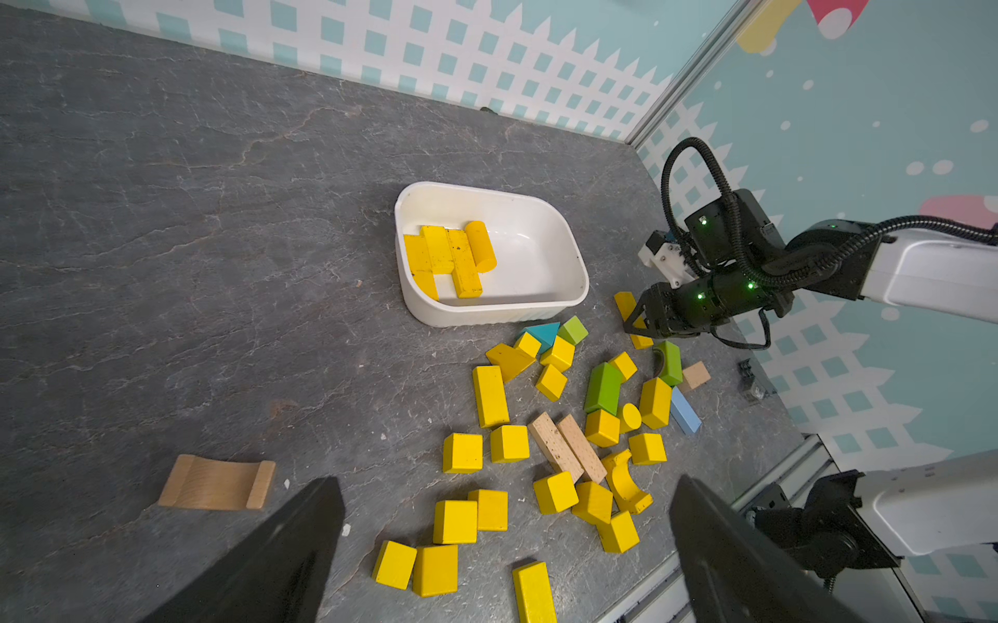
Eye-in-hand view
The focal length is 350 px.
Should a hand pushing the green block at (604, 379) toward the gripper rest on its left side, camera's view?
no
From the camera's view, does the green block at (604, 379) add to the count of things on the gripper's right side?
yes
